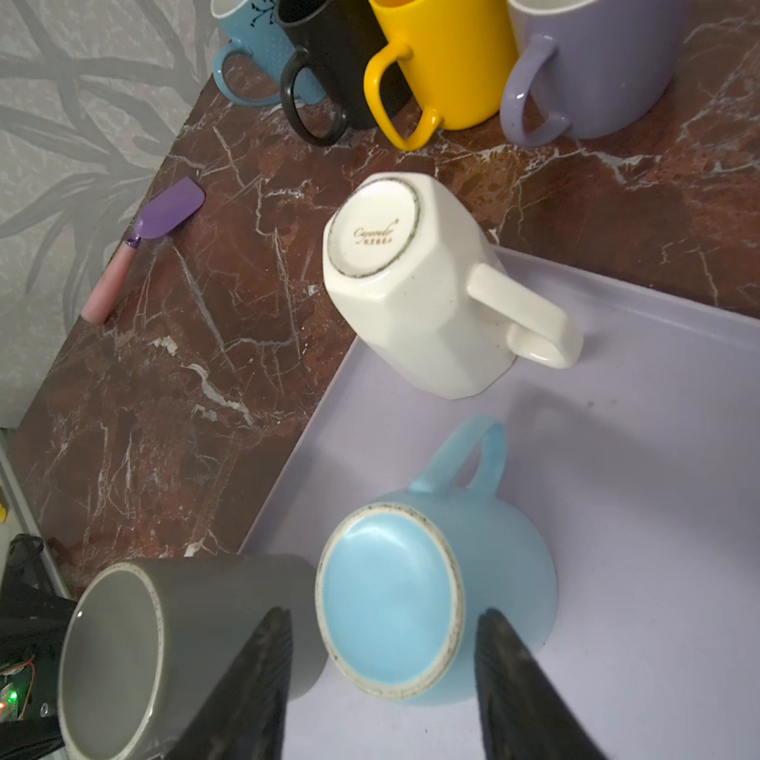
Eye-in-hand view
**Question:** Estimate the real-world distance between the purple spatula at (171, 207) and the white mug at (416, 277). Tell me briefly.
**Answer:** Straight line: 43 centimeters.

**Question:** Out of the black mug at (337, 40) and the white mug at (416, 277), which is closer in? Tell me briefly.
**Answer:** That would be the white mug.

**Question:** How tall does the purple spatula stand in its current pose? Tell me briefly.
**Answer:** It's 3 centimeters tall.

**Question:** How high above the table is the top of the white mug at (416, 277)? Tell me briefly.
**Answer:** Its top is 11 centimeters up.

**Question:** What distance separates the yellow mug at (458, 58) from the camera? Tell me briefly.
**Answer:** Approximately 27 centimeters.

